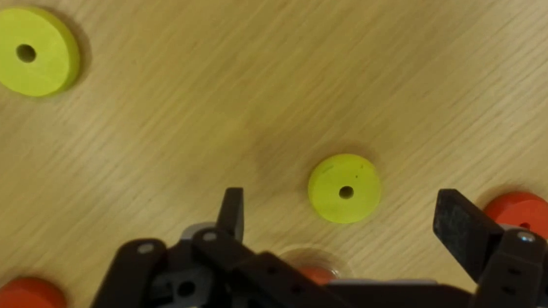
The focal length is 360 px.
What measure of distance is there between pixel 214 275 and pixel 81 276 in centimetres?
13.7

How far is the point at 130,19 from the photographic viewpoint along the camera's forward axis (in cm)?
15.5

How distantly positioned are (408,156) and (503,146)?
0.05 m

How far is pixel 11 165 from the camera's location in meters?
0.18

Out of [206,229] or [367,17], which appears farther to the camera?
[367,17]

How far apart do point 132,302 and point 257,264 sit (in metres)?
0.03

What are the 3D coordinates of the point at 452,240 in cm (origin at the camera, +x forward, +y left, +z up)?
(14.5, -7.2, -3.5)

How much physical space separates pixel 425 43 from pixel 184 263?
14.0 centimetres

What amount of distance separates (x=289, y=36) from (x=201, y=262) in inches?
4.09

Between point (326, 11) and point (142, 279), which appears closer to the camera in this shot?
point (142, 279)

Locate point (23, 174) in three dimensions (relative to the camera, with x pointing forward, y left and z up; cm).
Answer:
(17.9, 12.5, -1.0)

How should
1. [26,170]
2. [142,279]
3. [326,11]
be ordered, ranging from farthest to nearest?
1. [26,170]
2. [326,11]
3. [142,279]

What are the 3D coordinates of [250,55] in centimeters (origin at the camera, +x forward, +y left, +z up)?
(16.3, 1.1, 4.5)

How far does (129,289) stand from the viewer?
0.296 feet

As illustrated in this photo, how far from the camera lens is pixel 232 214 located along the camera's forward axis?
0.431 feet

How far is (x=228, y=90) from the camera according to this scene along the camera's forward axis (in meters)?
0.17

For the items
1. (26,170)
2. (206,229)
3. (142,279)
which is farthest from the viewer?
(26,170)

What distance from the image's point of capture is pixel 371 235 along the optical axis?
0.20 meters

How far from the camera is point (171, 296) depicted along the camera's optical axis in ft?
0.37

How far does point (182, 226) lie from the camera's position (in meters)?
0.19

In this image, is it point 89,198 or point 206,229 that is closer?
point 206,229

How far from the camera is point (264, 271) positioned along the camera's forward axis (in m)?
0.09

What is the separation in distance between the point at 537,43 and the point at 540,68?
1.3cm
